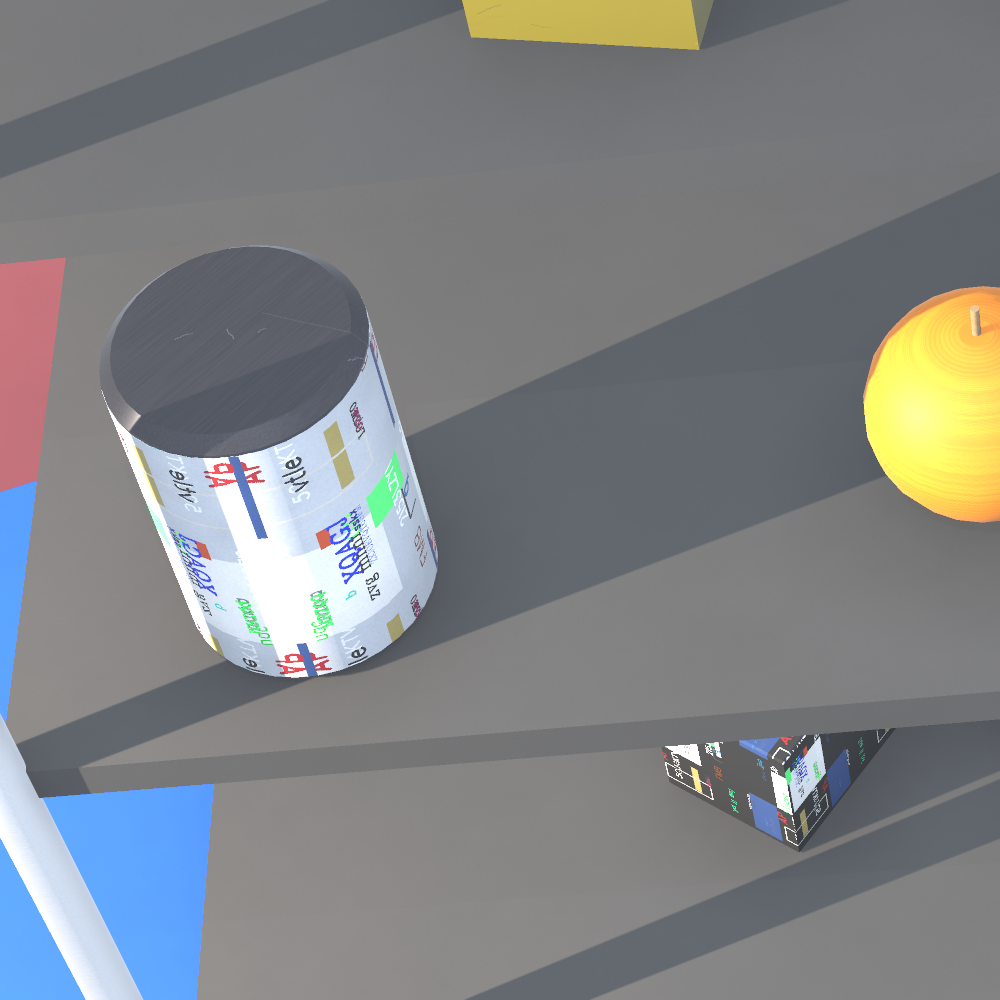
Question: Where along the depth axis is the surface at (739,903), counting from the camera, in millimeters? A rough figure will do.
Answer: 1140

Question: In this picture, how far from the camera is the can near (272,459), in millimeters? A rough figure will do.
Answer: 871

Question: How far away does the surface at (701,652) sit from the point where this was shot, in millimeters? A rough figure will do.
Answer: 934

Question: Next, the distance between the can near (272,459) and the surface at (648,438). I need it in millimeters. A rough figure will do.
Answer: 154

